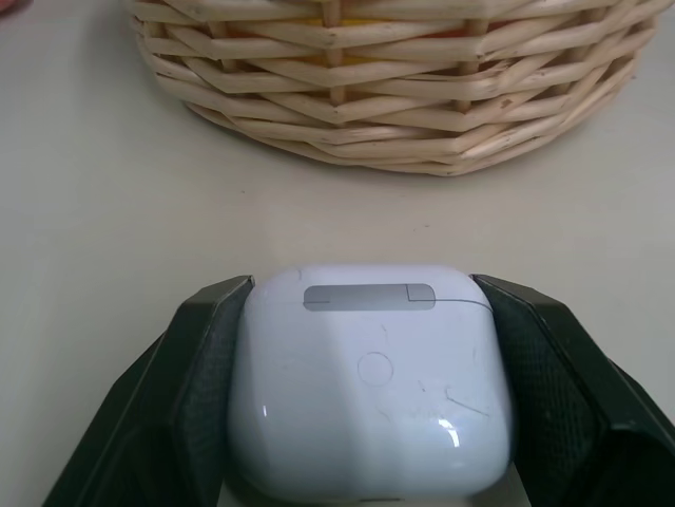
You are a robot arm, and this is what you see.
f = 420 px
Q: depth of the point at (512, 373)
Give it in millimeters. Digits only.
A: 78
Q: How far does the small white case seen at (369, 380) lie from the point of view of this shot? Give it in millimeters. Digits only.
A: 72
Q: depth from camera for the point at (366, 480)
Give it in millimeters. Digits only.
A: 67
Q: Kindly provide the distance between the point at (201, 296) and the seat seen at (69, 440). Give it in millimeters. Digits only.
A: No seat visible
